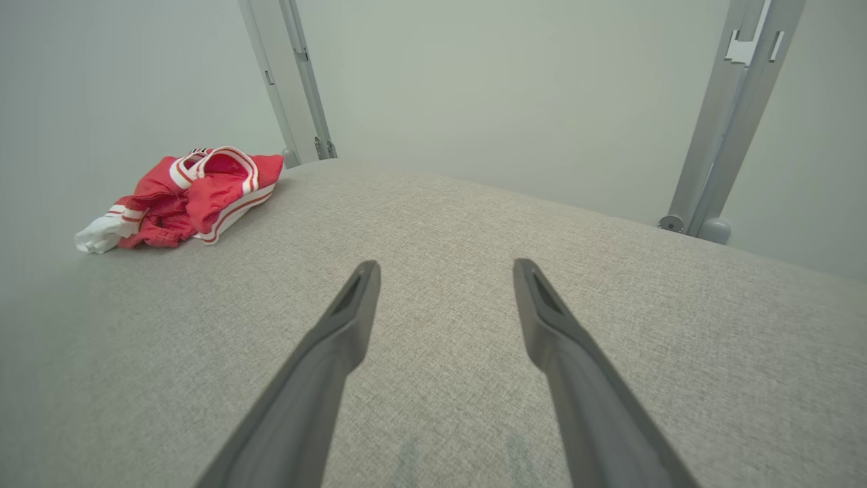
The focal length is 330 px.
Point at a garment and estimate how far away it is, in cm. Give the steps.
Location: (183, 196)
Endpoints: (175, 157), (182, 243)
Size in the image = √((182 - 175)² + (243 - 157)²) = 86 px
Physical size ≈ 9.6 cm
Depth = focal length · physical size / size in the image = 330 · 9.6 / 86 = 36.8 cm
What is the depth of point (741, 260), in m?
0.253
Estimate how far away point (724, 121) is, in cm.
44.7
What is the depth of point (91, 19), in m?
0.619
